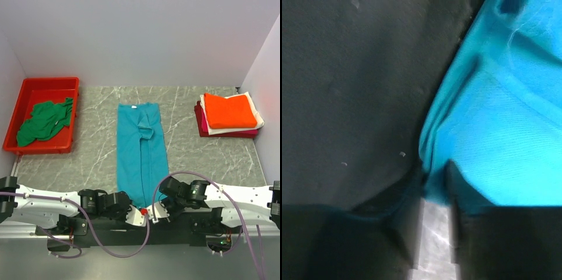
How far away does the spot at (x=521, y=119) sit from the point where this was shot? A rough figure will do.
That's 13 centimeters.
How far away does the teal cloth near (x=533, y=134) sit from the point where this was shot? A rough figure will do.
That's 14 centimeters.
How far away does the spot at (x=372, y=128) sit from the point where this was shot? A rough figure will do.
That's 14 centimeters.
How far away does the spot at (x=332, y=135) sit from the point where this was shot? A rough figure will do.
That's 14 centimeters.
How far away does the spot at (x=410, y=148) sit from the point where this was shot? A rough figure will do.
That's 14 centimeters.
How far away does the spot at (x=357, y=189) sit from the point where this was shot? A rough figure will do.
That's 15 centimeters.
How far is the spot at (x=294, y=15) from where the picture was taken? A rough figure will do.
About 11 centimeters.
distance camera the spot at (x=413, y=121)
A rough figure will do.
I'd say 13 centimeters.
